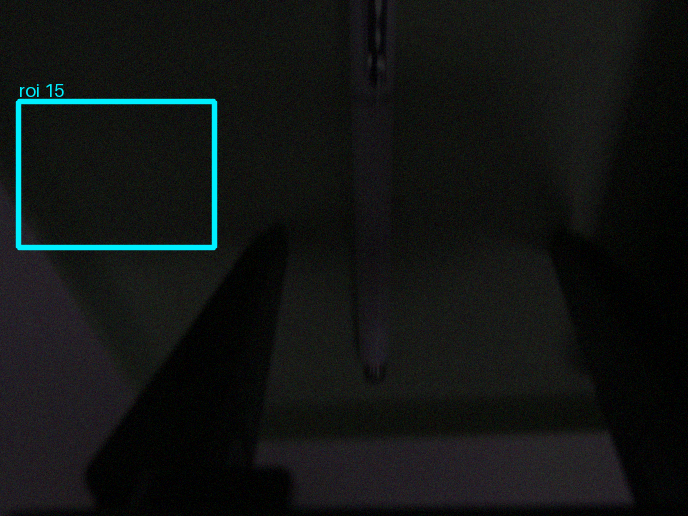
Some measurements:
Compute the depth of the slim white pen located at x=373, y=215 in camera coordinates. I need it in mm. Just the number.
115

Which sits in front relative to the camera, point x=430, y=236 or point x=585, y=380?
point x=430, y=236

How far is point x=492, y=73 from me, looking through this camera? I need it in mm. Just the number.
94

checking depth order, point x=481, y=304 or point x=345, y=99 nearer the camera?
point x=345, y=99

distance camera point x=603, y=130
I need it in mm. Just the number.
99

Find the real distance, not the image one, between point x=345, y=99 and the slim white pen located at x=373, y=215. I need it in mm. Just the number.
29

